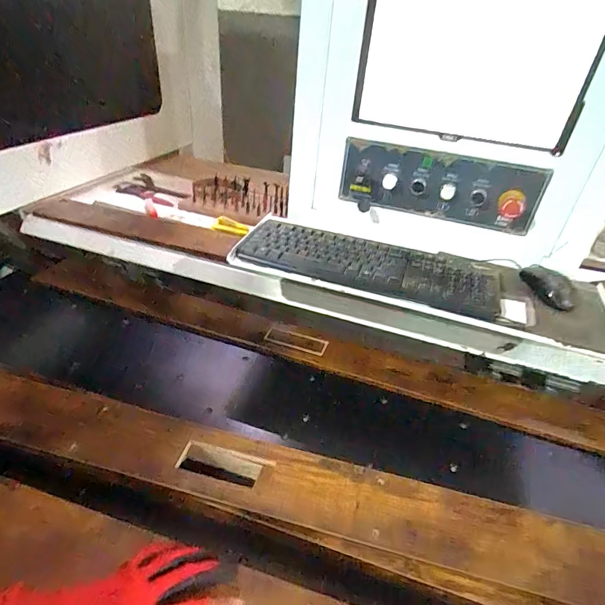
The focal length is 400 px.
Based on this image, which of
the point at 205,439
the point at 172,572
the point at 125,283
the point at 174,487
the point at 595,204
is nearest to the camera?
the point at 172,572

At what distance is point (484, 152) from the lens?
710 millimetres

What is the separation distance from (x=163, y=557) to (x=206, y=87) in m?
1.514

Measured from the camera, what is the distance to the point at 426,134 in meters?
0.721

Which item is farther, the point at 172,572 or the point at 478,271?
the point at 478,271

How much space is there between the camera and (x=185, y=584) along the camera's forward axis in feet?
1.188

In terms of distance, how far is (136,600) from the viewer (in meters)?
0.337

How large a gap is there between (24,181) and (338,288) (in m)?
0.892

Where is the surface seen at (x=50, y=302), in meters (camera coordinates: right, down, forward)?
(-0.577, -0.001, 0.904)

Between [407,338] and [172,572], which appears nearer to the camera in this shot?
[172,572]

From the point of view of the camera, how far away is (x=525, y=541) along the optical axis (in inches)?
18.90

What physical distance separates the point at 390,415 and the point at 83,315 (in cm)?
70.4

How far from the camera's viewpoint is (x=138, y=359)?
0.882m

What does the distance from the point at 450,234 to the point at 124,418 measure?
0.673 meters

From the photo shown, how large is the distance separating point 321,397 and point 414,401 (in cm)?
17.5

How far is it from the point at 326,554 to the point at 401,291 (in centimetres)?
37.9

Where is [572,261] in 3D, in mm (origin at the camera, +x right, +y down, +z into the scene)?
(525, -80, 771)

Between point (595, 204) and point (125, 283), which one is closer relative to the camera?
point (595, 204)

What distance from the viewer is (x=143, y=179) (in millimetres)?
1193

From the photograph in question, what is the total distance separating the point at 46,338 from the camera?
896mm

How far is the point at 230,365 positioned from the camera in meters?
0.826

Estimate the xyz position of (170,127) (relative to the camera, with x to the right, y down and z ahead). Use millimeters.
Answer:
(-475, -629, 1426)

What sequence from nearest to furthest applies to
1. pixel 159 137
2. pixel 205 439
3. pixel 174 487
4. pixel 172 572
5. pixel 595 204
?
pixel 172 572
pixel 174 487
pixel 205 439
pixel 595 204
pixel 159 137
